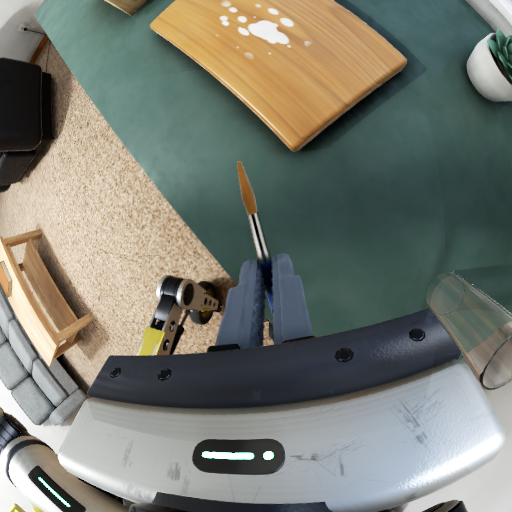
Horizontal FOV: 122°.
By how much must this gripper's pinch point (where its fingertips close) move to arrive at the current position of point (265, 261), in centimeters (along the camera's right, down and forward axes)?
(-0.2, -0.6, -1.1)

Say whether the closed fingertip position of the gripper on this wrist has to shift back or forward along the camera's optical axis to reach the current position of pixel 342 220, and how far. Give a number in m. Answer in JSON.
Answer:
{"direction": "forward", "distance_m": 0.105}

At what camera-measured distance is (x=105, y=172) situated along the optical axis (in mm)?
1180

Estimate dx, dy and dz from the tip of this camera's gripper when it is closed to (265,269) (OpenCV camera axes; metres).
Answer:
(-0.002, -0.001, -0.009)

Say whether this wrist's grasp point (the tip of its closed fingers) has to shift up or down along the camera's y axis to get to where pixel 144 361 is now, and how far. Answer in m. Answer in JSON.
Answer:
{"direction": "down", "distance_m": 0.025}

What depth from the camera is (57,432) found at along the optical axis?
171.4 centimetres

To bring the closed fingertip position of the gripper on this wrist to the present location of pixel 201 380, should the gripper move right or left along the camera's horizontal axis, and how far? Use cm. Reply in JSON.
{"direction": "left", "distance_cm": 2.2}

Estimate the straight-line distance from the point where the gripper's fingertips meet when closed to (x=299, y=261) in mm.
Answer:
137

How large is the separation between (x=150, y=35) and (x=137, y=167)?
100.9 centimetres

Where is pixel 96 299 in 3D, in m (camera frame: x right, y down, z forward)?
(-1.172, 0.320, 1.484)

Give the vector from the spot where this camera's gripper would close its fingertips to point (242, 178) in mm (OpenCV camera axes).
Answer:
(-15, -50, -31)

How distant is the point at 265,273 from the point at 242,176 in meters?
0.059

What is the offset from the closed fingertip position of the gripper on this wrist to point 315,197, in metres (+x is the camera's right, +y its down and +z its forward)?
(0.058, -0.074, 0.106)

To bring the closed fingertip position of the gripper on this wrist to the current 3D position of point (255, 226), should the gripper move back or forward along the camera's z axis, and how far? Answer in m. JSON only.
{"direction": "back", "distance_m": 0.020}

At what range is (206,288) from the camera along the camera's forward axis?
106.2 cm

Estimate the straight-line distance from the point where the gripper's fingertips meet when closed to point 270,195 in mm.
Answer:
141

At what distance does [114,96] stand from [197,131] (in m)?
0.181

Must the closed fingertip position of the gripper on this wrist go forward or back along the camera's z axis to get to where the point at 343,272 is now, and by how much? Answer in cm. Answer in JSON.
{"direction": "forward", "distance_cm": 12.1}

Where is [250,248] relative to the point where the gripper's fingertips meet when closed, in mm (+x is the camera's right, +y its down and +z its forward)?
(-15, -18, 140)

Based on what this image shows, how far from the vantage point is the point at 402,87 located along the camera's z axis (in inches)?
7.65
